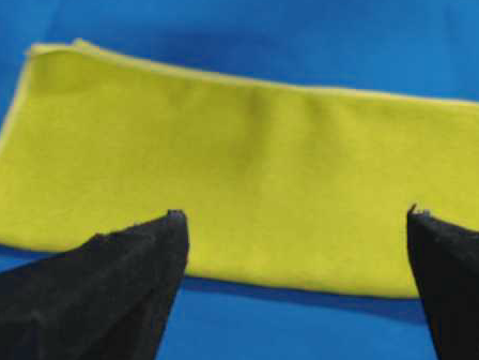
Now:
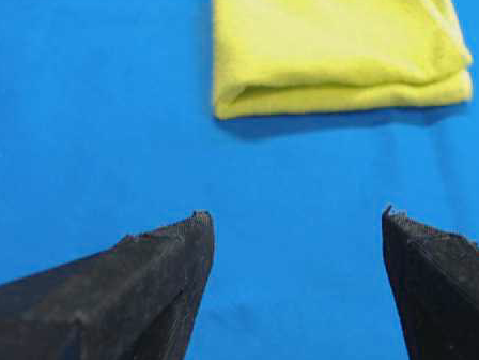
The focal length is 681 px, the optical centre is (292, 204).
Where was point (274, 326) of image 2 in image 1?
out of view
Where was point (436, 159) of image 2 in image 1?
out of view
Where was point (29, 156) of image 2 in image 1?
hidden
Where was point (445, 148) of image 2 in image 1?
out of view
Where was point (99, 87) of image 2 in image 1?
hidden
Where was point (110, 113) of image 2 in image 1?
hidden
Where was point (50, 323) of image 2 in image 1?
on the gripper
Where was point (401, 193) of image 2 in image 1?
out of view
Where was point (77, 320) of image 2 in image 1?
on the gripper
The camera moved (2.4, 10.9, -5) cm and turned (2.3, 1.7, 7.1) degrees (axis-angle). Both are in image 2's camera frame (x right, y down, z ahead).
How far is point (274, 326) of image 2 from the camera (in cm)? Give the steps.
Match in image 1: out of view, so can't triangulate
Depth ≈ 31.3 cm
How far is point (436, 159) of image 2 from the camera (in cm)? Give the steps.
Match in image 1: out of view, so can't triangulate
Depth ≈ 36.7 cm
